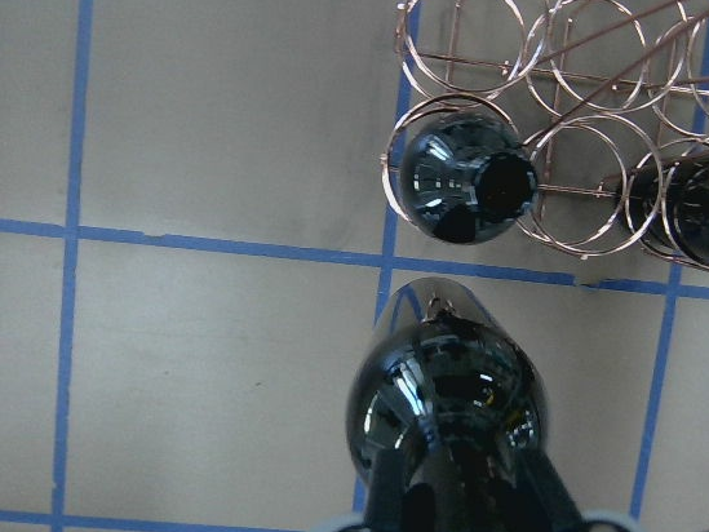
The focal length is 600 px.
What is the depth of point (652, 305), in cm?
49.6
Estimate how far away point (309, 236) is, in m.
0.473
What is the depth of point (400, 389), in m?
0.189
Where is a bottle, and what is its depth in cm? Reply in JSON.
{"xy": [466, 172], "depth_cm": 24.0}
